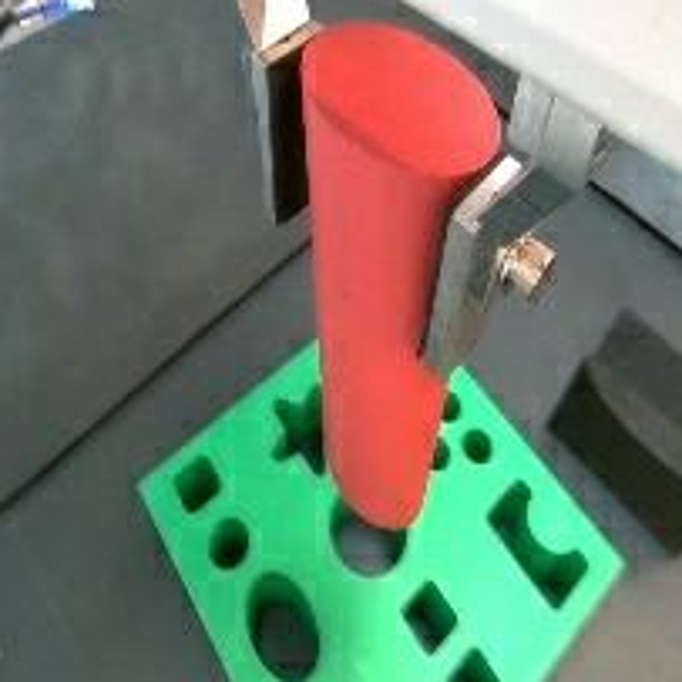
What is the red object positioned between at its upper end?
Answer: The red object is between the two metal jaws of the gripper.
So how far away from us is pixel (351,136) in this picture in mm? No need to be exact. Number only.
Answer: 123
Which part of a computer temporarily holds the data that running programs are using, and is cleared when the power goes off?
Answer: RAM (main memory)
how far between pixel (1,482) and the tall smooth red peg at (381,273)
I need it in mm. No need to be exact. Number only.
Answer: 370
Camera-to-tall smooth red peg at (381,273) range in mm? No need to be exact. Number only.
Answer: 140
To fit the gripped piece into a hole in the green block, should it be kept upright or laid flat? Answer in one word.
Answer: Upright
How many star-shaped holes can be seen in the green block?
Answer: There is one star-shaped hole.
